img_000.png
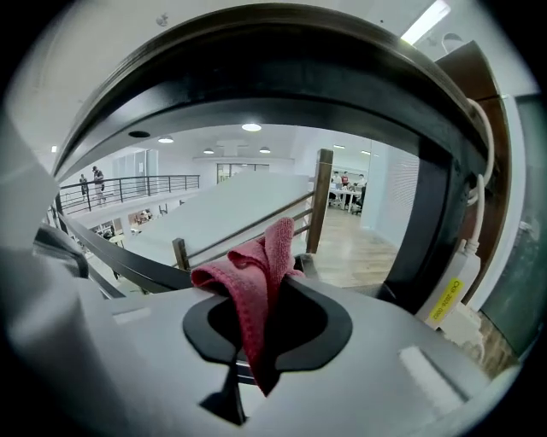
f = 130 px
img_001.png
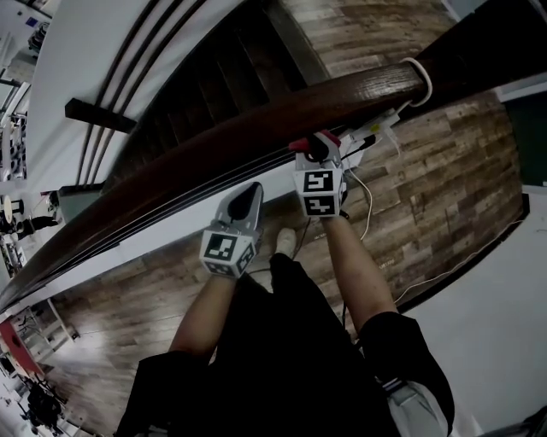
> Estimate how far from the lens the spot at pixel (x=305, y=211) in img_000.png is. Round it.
135 cm
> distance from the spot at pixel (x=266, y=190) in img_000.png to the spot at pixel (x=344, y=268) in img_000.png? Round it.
117 cm
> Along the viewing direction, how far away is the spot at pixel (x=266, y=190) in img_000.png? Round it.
138 cm
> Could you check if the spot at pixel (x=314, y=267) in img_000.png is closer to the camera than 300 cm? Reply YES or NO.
YES
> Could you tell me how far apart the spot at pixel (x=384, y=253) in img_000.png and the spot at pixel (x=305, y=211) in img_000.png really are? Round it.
136 cm
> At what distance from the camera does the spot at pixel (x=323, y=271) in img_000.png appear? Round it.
112 cm
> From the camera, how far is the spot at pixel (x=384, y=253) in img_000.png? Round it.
143 cm
